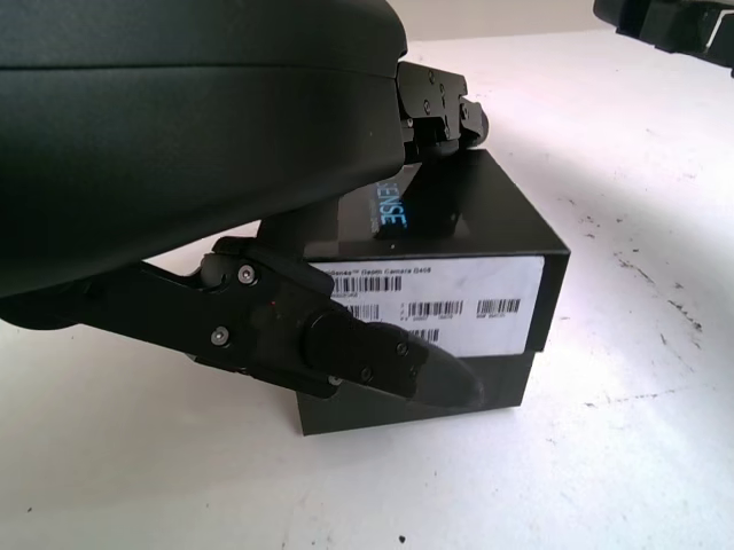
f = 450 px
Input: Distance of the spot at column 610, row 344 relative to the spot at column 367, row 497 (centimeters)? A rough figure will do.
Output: 13 cm
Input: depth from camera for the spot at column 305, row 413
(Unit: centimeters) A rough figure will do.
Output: 16 cm
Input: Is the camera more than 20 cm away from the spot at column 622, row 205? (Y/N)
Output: Y
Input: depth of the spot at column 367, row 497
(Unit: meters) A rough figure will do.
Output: 0.16 m
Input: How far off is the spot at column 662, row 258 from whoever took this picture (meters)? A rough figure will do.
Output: 0.25 m
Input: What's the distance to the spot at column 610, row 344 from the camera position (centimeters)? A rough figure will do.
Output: 21 cm
